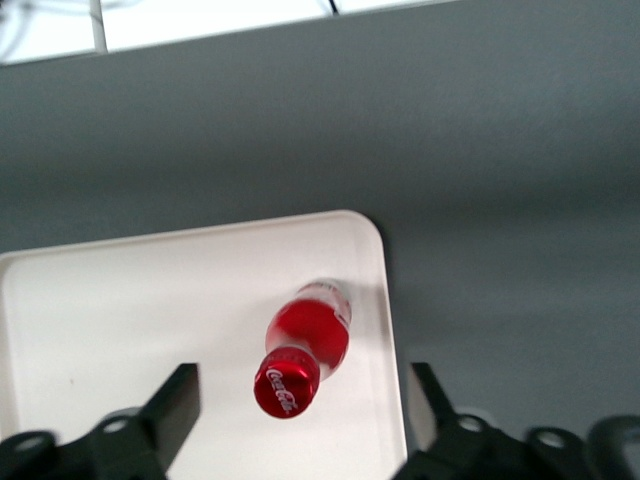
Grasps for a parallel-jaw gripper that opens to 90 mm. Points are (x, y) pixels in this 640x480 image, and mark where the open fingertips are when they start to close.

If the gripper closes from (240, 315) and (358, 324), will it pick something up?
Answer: No

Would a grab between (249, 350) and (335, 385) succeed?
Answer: Yes

